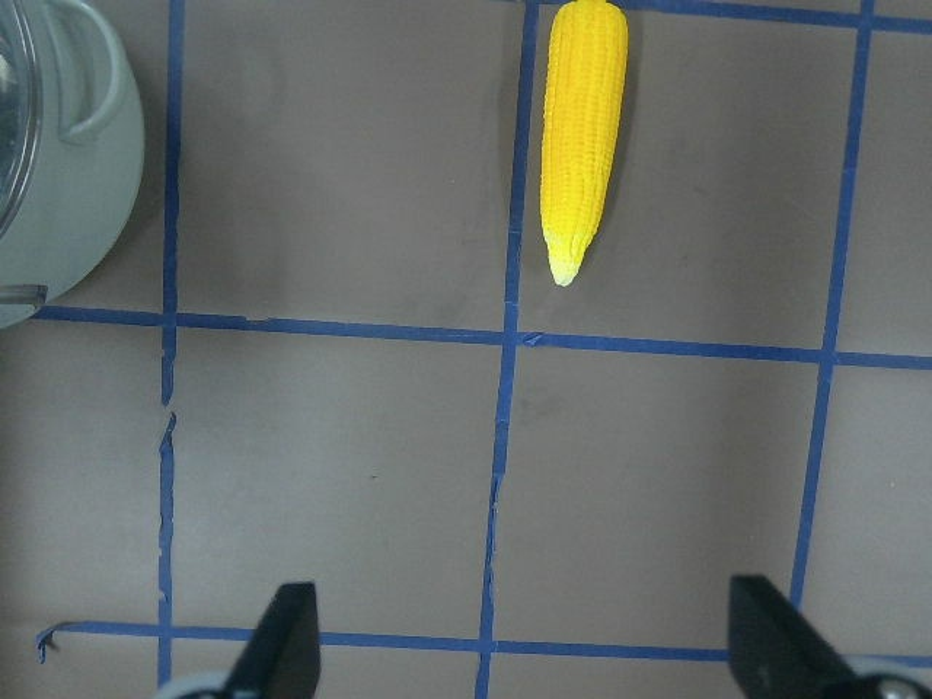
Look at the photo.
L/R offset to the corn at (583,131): right: 5.9 centimetres
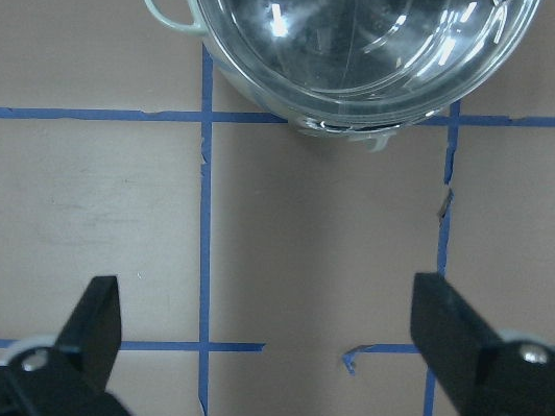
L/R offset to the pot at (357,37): right: 8.7 centimetres
